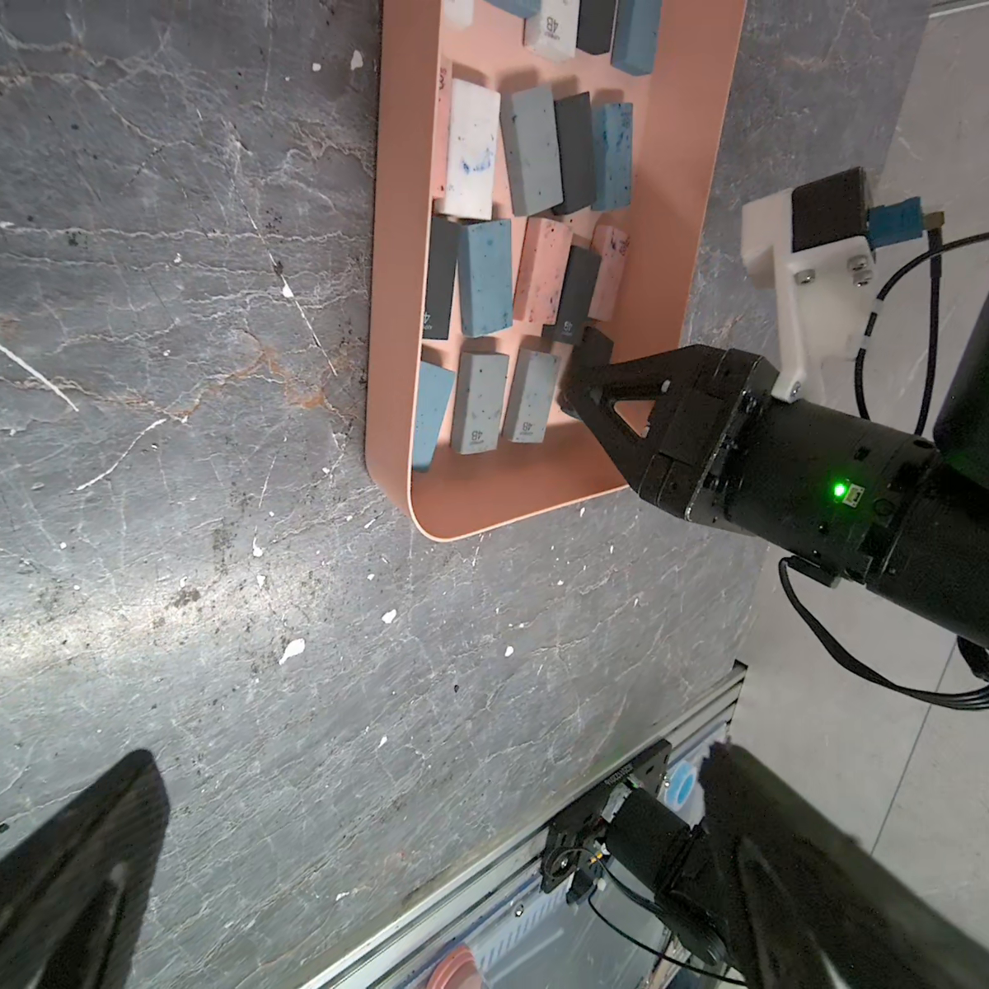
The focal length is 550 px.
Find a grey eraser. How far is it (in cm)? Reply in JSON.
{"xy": [485, 368], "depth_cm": 25.2}
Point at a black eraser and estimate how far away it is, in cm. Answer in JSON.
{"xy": [583, 262], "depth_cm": 27.3}
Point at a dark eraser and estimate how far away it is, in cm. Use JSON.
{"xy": [573, 111], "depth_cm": 24.1}
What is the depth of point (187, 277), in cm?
17.5
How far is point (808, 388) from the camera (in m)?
0.220
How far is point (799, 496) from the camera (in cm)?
20.4
